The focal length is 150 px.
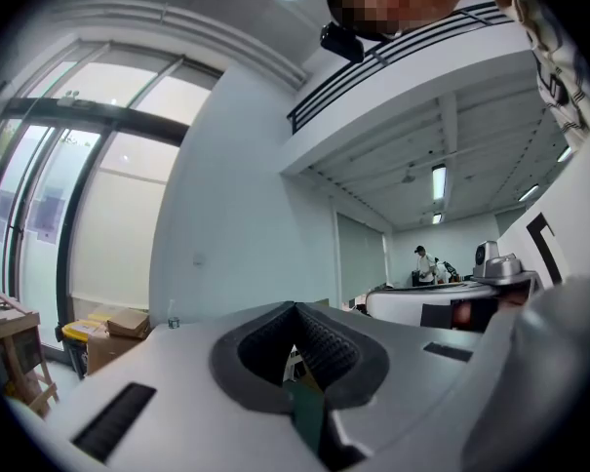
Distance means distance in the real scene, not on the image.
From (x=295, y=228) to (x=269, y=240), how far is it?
17.10 inches

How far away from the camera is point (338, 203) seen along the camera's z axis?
9.039 ft

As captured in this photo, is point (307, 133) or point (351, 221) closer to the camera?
point (307, 133)

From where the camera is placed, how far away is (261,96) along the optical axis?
5.833ft

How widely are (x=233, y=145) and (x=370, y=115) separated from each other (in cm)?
139.2

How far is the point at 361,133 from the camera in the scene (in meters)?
1.155

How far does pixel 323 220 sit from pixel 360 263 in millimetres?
1810

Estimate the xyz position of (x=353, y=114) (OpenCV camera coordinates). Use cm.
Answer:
(52.6, -107.6, 102.8)

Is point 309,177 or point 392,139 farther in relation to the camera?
point 309,177

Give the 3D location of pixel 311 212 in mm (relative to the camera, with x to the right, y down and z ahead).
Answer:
(243, -350, 2122)

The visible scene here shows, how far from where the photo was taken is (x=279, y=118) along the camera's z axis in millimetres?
1966

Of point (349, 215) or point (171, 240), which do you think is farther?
point (349, 215)

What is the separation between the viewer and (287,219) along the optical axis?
5.832 ft

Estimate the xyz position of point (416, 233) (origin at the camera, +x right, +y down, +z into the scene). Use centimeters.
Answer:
(461.4, -6.3, 466.5)

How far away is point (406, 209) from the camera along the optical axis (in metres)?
3.407

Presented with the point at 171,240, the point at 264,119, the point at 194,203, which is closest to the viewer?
the point at 171,240

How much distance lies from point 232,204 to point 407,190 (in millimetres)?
3211

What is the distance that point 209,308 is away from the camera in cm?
104.8

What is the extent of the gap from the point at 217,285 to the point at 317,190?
194.2 cm

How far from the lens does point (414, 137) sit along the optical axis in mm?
1292

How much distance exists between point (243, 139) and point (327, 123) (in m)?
0.966

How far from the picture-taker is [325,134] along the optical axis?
4.144 ft

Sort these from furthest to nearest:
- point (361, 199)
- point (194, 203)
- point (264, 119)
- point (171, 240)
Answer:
point (361, 199) > point (264, 119) > point (194, 203) > point (171, 240)
